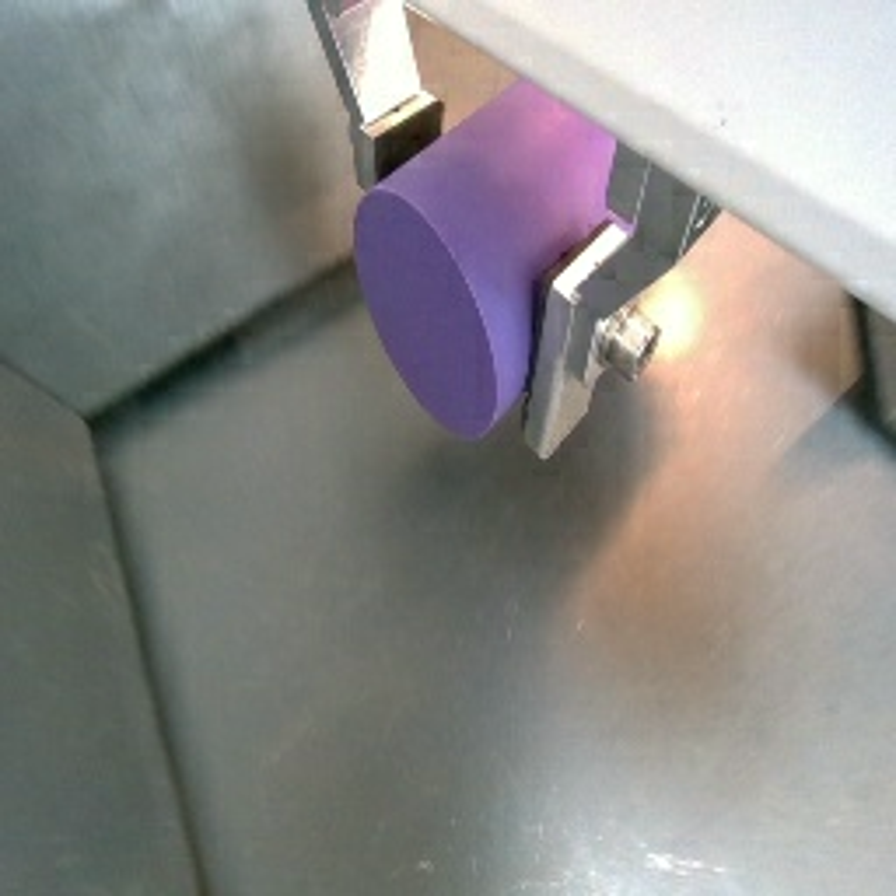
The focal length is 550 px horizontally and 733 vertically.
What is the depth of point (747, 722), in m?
0.131
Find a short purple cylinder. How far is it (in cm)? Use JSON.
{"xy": [453, 250], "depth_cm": 11.6}
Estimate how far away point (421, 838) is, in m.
0.124
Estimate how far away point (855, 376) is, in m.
0.177
